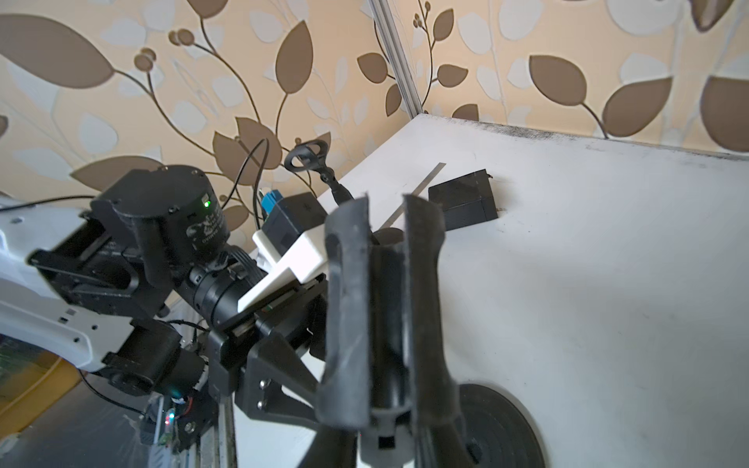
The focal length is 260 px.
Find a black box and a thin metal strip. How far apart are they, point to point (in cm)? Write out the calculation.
Black box: at (464, 197), depth ~ 41.0 cm
Thin metal strip: at (438, 168), depth ~ 57.0 cm
Difference in the image plane ~ 7.8 cm
Depth difference = 57.0 - 41.0 = 16.0 cm
Straight-line distance = sqrt(difference in the image plane**2 + depth difference**2) = sqrt(7.8**2 + 16.0**2) = 17.8 cm
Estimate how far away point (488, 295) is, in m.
0.340
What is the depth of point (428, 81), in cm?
70.0
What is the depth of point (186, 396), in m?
0.430
